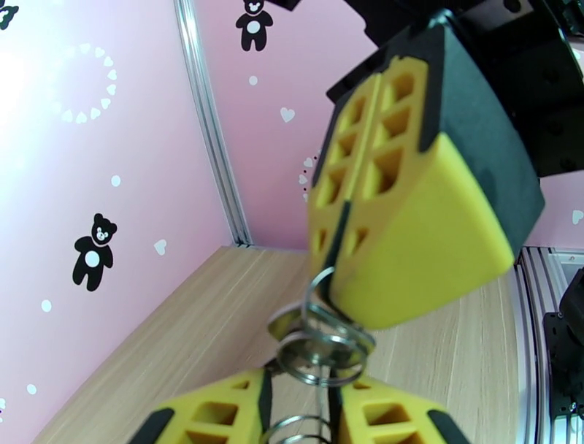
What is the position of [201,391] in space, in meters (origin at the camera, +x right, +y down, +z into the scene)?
(-0.026, 0.043, 0.070)

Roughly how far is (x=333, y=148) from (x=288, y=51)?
60.7 cm

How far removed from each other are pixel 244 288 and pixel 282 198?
0.254 meters

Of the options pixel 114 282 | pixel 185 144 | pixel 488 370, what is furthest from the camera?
pixel 185 144

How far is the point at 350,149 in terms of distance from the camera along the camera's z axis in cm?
8.3

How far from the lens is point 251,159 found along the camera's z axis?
0.752 m

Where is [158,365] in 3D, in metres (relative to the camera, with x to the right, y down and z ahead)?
(-0.247, 0.240, 0.457)

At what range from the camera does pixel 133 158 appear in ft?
1.858

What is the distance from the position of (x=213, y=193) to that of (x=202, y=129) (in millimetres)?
172

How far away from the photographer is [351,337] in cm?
6.7

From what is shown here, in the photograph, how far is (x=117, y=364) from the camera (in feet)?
1.525

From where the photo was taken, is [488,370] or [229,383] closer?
[229,383]

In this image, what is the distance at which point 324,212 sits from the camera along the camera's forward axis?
0.077m

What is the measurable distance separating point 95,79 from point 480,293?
0.838 meters

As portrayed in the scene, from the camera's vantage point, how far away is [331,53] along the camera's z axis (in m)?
0.543

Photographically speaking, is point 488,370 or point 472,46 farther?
point 488,370

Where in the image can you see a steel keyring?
[324, 350]

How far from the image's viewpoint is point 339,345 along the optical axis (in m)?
0.068
